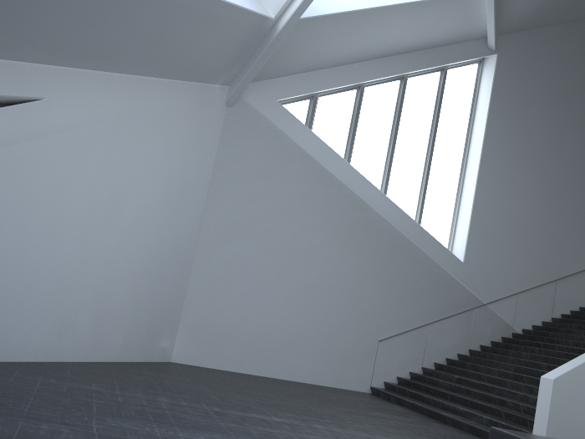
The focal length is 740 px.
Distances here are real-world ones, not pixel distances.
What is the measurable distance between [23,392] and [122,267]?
4.92 metres

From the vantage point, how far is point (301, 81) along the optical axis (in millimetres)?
17109

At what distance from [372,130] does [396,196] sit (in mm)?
1822

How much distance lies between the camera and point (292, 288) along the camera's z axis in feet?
55.5

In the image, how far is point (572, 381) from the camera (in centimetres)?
1192

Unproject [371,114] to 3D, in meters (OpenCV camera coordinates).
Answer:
(2.02, -2.67, 18.91)

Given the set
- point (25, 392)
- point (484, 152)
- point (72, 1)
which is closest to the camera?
point (25, 392)

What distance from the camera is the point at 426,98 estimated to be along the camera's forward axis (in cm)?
1989

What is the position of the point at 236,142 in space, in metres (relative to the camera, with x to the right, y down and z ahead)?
(-1.22, -1.69, 16.23)

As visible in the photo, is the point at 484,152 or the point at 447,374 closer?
the point at 447,374

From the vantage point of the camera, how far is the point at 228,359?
16068mm

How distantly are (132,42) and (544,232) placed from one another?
14166mm

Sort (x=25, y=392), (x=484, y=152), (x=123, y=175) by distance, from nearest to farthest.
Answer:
1. (x=25, y=392)
2. (x=123, y=175)
3. (x=484, y=152)

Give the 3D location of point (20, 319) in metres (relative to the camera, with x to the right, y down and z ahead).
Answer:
(-3.82, 1.40, 10.38)

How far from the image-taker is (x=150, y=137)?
13.1 meters

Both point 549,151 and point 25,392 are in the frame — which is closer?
point 25,392

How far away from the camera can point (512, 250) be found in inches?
812

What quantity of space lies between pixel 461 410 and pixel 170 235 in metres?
6.59

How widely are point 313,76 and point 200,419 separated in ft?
34.1

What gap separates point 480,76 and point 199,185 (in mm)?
9577

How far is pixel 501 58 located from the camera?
20.5m

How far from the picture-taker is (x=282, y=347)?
1677 centimetres

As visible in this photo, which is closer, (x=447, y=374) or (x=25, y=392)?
(x=25, y=392)
